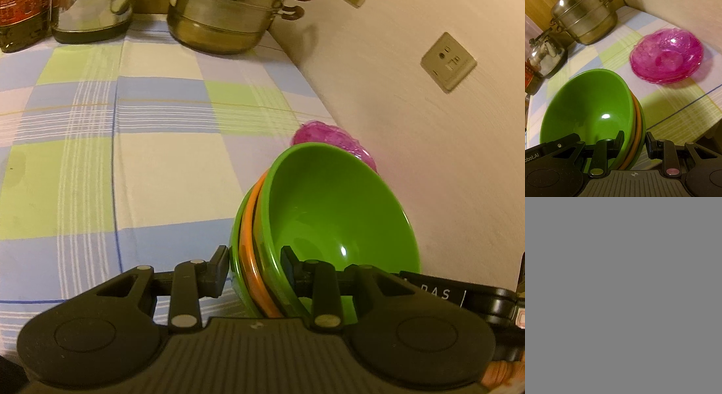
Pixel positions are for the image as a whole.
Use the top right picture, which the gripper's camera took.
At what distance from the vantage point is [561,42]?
2.376 feet

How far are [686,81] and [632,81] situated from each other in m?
0.151

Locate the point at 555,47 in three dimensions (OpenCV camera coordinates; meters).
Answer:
(-0.372, -0.273, 0.593)

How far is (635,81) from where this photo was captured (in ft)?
1.194

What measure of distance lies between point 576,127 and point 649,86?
0.707ft

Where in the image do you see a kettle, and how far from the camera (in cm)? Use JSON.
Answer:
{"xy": [546, 59], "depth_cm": 59.7}

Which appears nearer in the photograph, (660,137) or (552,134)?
(552,134)

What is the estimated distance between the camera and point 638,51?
1.149 feet

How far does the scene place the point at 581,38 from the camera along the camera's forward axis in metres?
0.567

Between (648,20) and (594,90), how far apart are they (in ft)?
1.534

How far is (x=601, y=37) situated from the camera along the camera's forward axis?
58.2 centimetres

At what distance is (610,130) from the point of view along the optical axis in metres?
0.180

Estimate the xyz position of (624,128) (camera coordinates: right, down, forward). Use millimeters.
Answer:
(1, 38, 166)

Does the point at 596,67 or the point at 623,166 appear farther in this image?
the point at 596,67

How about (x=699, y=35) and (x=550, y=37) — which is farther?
(x=550, y=37)

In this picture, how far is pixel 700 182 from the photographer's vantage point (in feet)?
0.137

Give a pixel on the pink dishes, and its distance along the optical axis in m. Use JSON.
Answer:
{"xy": [667, 56], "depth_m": 0.334}

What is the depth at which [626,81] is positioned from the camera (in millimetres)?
378

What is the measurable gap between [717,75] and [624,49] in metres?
0.330
